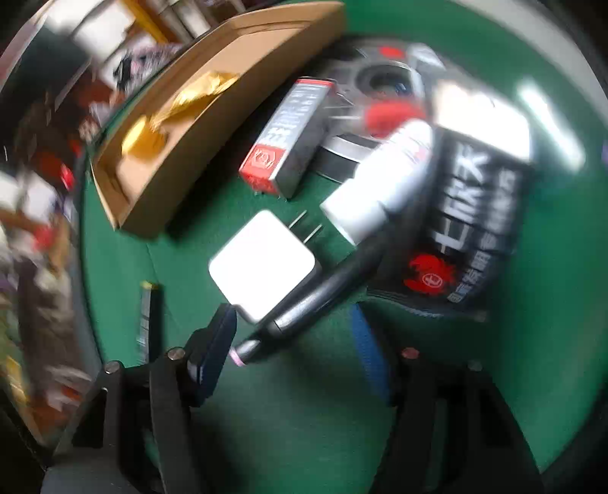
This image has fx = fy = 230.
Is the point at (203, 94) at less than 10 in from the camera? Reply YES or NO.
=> YES
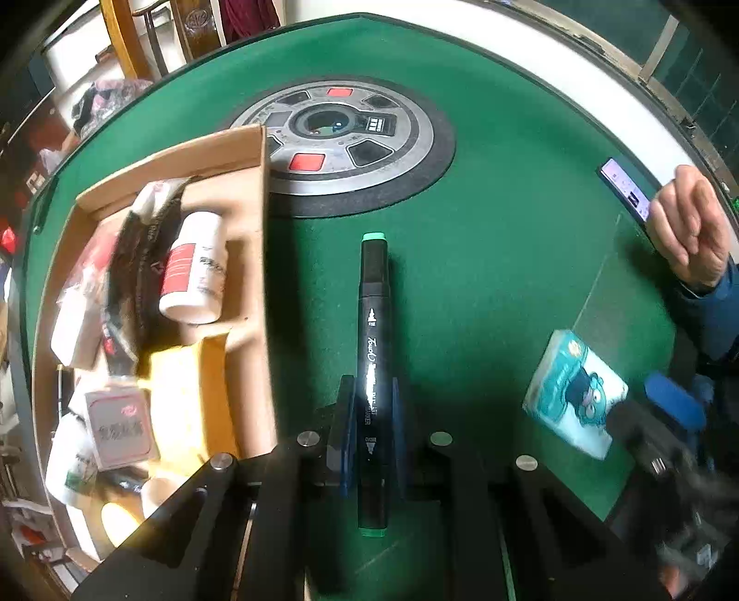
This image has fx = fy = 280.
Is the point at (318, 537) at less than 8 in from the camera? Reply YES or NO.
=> YES
